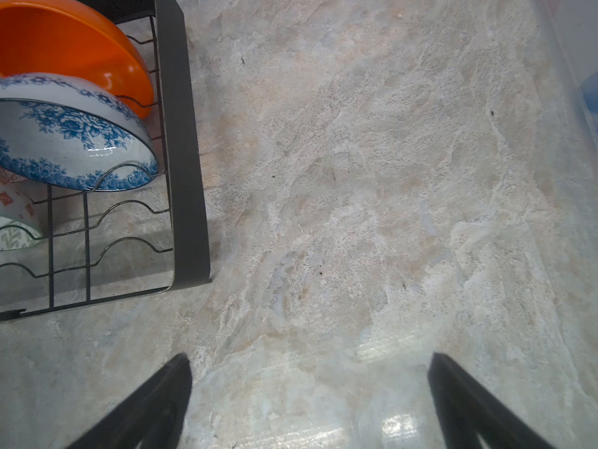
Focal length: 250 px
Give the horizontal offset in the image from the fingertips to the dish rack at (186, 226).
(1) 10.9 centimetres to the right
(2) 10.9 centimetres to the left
(2)
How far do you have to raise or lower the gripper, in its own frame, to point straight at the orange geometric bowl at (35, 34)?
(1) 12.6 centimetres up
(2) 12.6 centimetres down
(1)
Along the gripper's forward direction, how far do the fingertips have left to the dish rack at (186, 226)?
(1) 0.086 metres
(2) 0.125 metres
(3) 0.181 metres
(2)
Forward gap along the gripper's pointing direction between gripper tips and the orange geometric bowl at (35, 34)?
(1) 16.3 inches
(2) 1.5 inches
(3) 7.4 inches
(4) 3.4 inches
(3)
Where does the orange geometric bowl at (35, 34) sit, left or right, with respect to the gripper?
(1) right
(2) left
(2)
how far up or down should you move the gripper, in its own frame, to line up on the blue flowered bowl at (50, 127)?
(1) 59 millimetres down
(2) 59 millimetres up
(2)
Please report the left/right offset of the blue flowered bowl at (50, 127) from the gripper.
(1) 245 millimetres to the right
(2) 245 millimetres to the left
(2)
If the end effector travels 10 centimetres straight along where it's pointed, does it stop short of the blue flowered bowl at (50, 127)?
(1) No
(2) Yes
(2)
